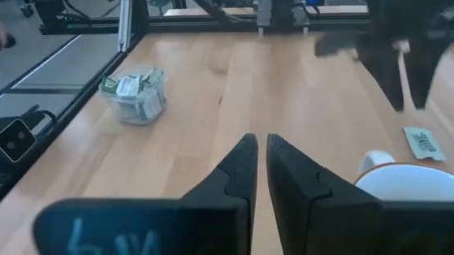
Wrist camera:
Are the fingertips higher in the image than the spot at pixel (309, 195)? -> yes
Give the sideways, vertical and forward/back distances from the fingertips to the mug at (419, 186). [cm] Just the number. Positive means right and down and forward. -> (10.6, 4.9, 4.1)
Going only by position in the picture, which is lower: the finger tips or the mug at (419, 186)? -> the mug at (419, 186)
